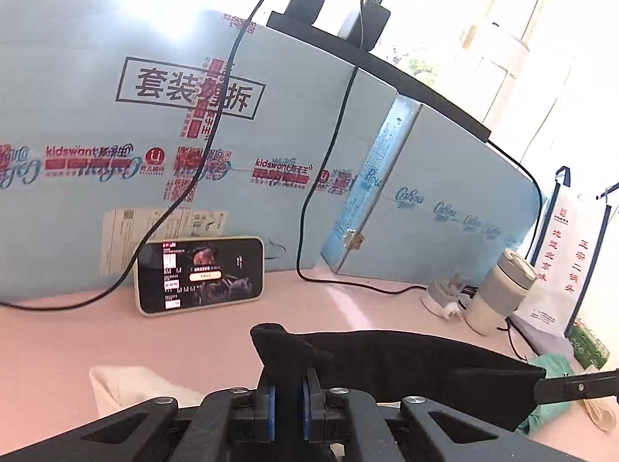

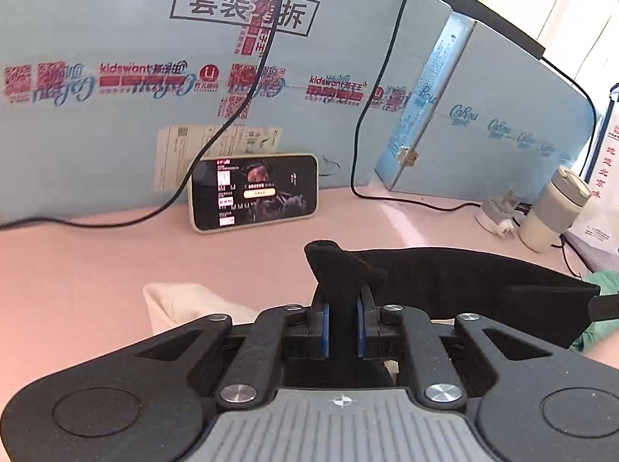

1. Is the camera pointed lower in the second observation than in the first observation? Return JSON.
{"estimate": "yes"}
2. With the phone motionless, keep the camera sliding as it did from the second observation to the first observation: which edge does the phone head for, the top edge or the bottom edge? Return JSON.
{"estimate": "the bottom edge"}
